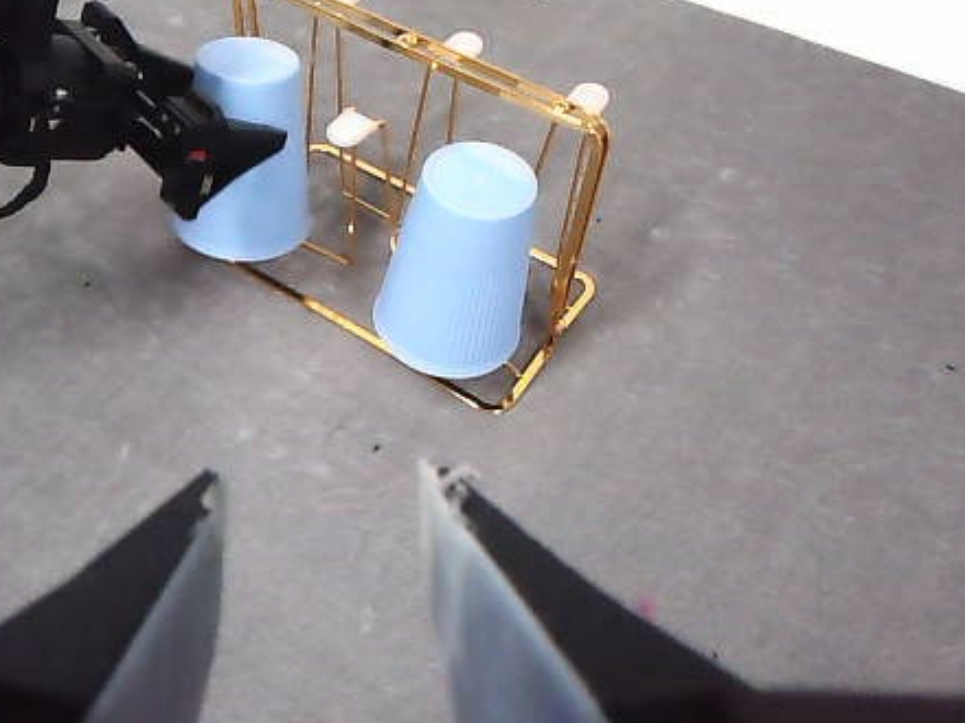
Prompt: Does the cup at (446, 312) measure less than 3.4cm from side to side?
Response: no

Prompt: What is the length of the cup at (446, 312) at its widest or tallest, whichever is longer? Round it.
Response: 12cm

